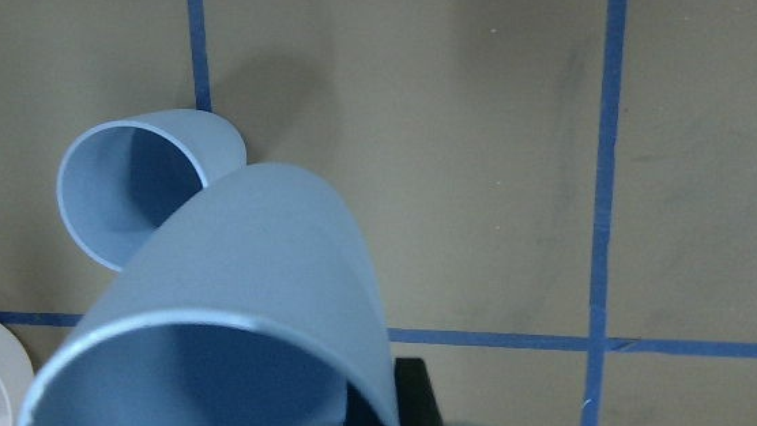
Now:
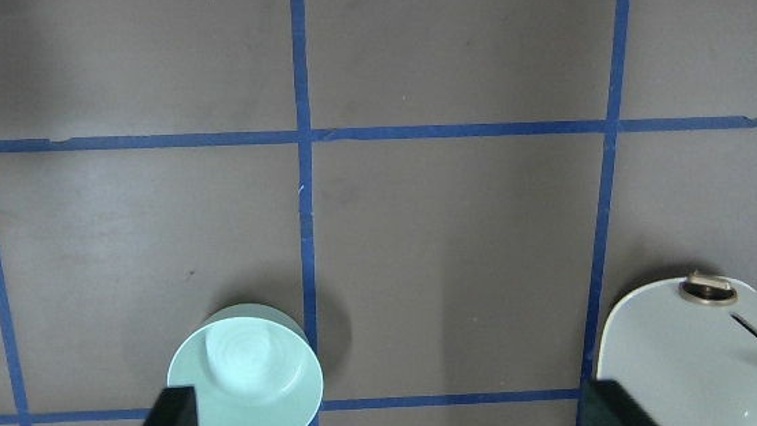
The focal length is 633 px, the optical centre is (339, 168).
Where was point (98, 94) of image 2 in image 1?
hidden
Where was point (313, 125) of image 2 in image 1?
[609, 333]
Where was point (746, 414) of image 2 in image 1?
out of view
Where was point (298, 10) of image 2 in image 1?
[605, 202]
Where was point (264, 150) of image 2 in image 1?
[544, 356]
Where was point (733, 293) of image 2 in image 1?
out of view
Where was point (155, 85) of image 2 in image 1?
[422, 276]
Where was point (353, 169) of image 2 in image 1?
[654, 386]
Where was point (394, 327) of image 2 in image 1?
out of view
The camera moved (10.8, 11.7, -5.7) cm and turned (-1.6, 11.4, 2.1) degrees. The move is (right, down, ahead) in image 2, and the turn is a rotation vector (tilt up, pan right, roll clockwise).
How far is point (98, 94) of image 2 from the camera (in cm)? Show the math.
Match in image 1: hidden, so can't triangulate
Estimated depth: about 46.2 cm
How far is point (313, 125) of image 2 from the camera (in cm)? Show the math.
Match in image 1: (609, 333)
Lens distortion: small
With the camera's turn undone = (609, 333) rotated by (1.6, -11.4, -2.1) degrees = (474, 298)
Disparity in y = 298 - 125 = 173 px
Pixels from centre = 298 - 168 = 130 px
Depth = (focal length * move down - pixels from centre * move ahead) / disparity = (633 * 11.7 - 130 * (-5.7)) / 173 = (7406.1 - (-741)) / 173 = 8147.1 / 173 = 47.1 cm
